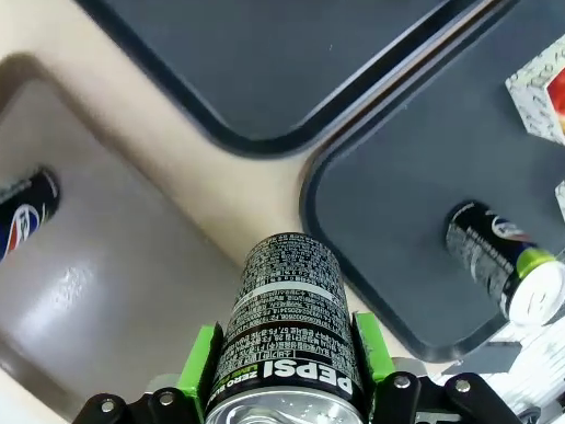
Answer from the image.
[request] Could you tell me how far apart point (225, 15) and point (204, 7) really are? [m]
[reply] 0.016m.
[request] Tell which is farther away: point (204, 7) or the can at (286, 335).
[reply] Point (204, 7).
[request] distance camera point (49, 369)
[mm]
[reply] 355mm.
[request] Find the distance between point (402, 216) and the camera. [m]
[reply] 0.316m.
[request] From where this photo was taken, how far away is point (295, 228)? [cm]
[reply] 31.4cm.
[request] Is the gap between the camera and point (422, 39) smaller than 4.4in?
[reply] No.
